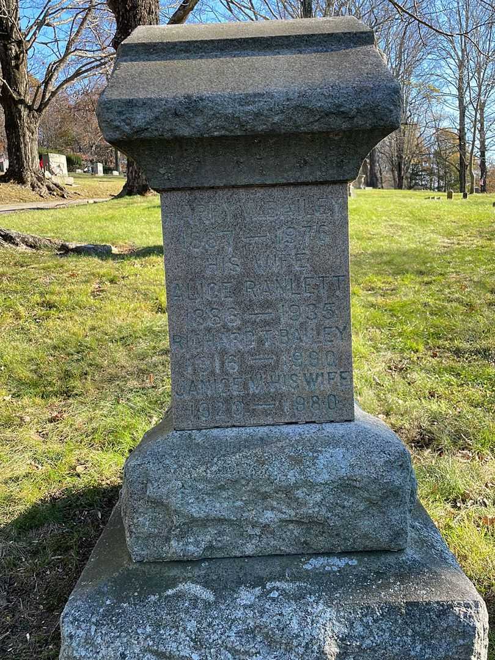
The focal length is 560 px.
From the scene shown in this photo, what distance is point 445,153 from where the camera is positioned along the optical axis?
48.2 m

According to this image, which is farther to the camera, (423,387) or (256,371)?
(423,387)

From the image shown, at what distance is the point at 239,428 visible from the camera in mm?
2256

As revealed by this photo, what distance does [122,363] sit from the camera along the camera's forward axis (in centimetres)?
484

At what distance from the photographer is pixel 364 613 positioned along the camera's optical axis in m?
1.90

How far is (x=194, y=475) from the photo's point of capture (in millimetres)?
2123

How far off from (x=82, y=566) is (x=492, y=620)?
1.83m

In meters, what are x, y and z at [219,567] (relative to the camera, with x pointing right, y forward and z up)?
(-0.11, 2.14, -0.91)

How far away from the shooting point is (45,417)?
3984mm

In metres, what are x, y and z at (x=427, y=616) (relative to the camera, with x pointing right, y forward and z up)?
(0.61, 1.89, -0.97)

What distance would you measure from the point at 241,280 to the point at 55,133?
57.4m

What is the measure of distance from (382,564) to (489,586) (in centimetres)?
70

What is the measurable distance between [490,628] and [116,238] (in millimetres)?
9082

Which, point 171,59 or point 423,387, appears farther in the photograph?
point 423,387

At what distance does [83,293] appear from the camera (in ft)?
21.6

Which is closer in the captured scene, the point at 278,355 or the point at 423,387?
the point at 278,355

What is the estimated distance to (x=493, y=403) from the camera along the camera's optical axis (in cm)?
404

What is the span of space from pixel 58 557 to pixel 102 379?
2.00 m

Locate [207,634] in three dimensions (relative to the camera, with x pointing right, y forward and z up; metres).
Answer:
(-0.13, 1.88, -1.02)

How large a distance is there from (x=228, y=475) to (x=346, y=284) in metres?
0.86

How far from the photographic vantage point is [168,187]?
80.4 inches
